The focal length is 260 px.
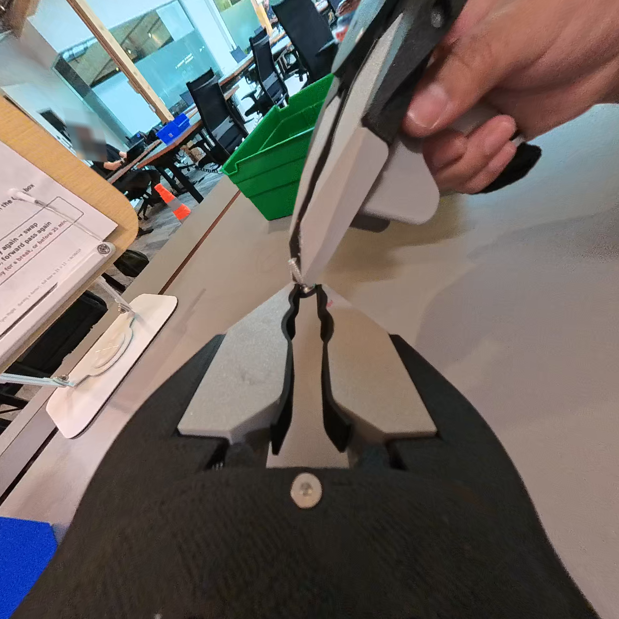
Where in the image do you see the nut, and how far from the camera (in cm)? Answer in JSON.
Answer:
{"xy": [306, 289], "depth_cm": 13.2}

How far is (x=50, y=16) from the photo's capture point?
14.872 ft

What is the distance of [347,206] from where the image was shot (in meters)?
0.106

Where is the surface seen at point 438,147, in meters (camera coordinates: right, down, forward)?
(0.067, -0.084, 0.134)

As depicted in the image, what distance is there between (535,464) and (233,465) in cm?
15.6

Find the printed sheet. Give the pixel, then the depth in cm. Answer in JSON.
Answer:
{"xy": [40, 234], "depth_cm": 28.2}

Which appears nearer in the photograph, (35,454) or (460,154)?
(460,154)

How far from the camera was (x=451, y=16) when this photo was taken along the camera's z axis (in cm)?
8.3

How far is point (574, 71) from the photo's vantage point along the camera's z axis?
115 mm

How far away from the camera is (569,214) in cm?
19.9

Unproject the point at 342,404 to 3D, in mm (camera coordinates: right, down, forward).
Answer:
(9, 26, 70)

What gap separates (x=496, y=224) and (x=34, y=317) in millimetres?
449

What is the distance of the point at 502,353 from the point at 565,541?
0.296ft

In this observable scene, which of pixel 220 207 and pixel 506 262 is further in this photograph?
pixel 220 207

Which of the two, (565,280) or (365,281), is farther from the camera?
(365,281)

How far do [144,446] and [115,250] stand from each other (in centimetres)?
35.2

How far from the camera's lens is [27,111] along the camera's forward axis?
4650mm

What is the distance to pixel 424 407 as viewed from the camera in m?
0.070

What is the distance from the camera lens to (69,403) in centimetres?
37.6
